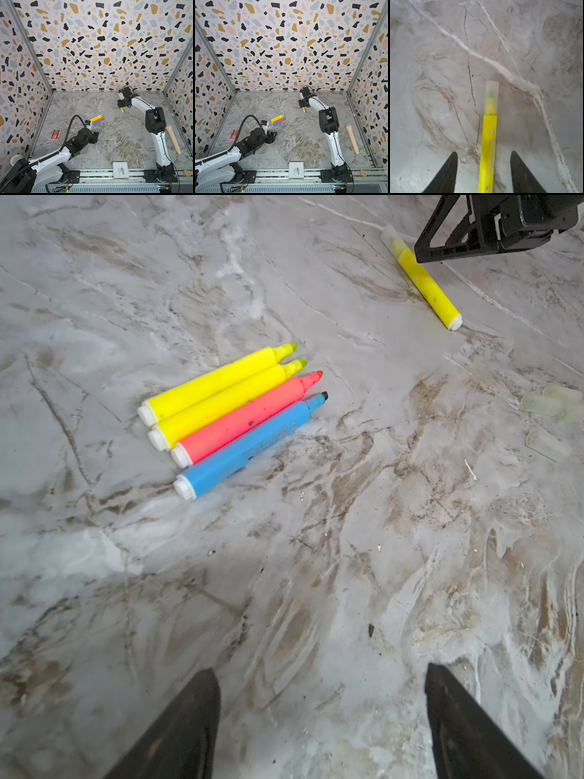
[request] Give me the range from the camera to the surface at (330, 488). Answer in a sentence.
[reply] From where the picture was taken, the surface at (330, 488) is about 219 mm away.
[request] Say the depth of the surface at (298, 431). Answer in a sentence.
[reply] The surface at (298, 431) sits 233 mm from the camera.
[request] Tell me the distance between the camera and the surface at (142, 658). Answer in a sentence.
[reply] Seen from the camera, the surface at (142, 658) lies at a depth of 159 mm.
